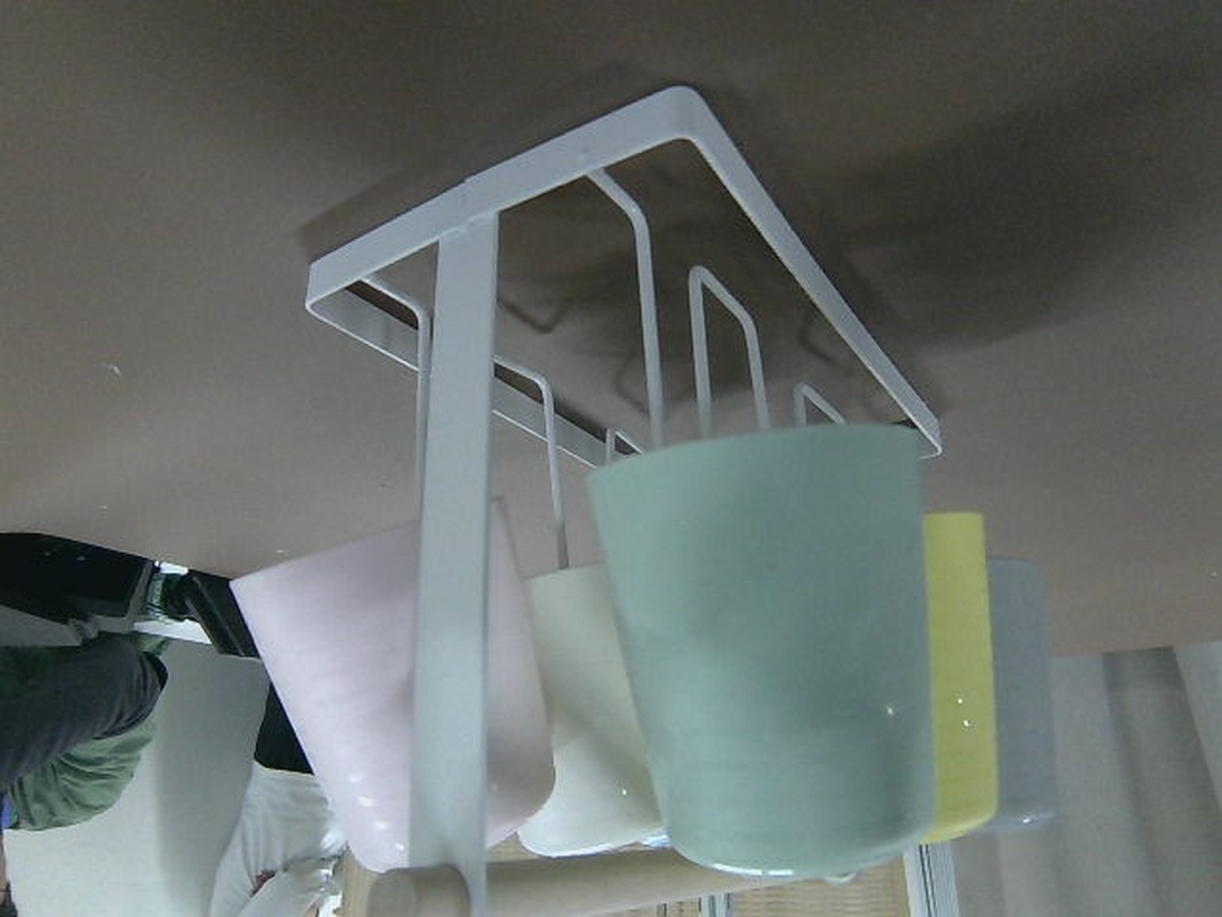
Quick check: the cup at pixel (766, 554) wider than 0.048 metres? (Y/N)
Y
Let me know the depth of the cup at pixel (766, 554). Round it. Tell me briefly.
Somewhere near 0.17 metres.
